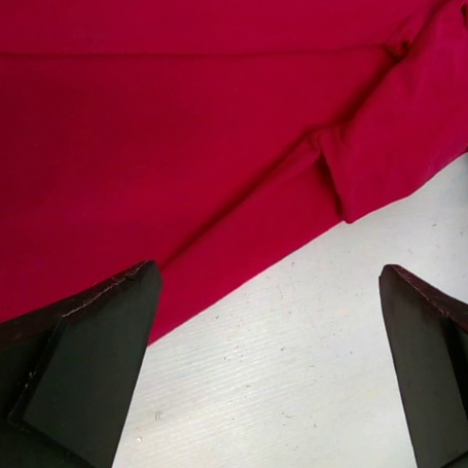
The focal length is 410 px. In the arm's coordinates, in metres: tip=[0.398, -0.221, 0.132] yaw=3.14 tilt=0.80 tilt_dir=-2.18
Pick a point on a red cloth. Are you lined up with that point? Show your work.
Red cloth: pixel (192, 124)
Spot straight below the gripper: (182, 215)
Offset right in the image ≈ 0.009 m
Offset up in the image ≈ 0.052 m
Image right, in the arm's axes = (cos(yaw), sin(yaw)) = (cos(3.14), sin(3.14)) = (-1.000, 0.002)
Image up, in the arm's axes = (-sin(yaw), cos(yaw)) = (-0.002, -1.000)
Move = offset right × image right + offset up × image up = 0.009 × (-1.000, 0.002) + 0.052 × (-0.002, -1.000) = (-0.009, -0.052) m
Goal = tip + move = (0.398, -0.221) + (-0.009, -0.052) = (0.389, -0.273) m
Distance to move = √((-0.009)² + (-0.052)²) = 0.053 m
Lined up (within 0.02 m)? 0.053 ≥ 0.02, so no
